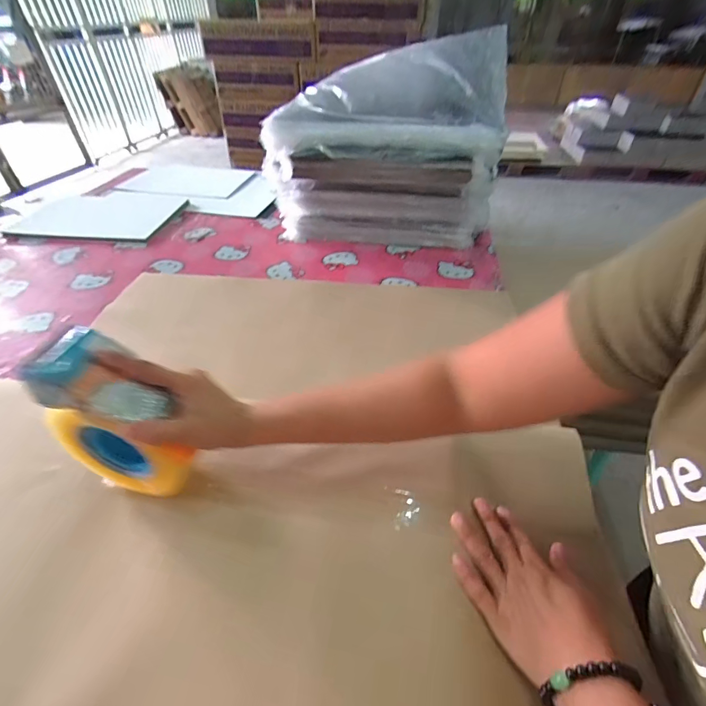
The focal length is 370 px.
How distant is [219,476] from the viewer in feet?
1.343

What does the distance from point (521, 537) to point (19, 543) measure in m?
0.473

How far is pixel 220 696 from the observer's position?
0.317m

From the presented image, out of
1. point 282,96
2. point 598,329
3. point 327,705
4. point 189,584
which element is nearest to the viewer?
point 598,329

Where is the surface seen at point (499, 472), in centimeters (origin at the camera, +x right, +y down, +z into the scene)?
(16.7, 13.7, 42.7)

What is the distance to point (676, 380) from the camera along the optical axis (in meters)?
0.203

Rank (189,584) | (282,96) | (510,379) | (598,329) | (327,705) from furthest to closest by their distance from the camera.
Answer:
(282,96) > (189,584) > (327,705) > (510,379) > (598,329)

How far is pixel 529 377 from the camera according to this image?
0.937ft

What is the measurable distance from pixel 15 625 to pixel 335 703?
27.6 centimetres

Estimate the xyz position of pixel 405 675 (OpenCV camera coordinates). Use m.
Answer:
(0.049, 0.301, 0.348)

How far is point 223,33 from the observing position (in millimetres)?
1563

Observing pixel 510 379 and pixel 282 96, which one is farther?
pixel 282 96

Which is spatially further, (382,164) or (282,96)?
(282,96)

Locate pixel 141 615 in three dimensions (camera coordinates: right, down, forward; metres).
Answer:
(-0.194, 0.240, 0.340)

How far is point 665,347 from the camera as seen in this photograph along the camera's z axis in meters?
0.204

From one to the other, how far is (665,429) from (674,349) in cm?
5.0

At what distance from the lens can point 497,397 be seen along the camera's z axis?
306 millimetres

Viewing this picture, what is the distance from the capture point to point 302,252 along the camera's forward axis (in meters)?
0.872

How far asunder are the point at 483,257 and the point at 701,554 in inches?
28.97

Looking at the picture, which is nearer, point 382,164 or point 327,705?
point 327,705

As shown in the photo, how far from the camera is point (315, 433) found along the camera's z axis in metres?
0.360

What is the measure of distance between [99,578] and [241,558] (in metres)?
0.128

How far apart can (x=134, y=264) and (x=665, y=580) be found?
0.962 metres
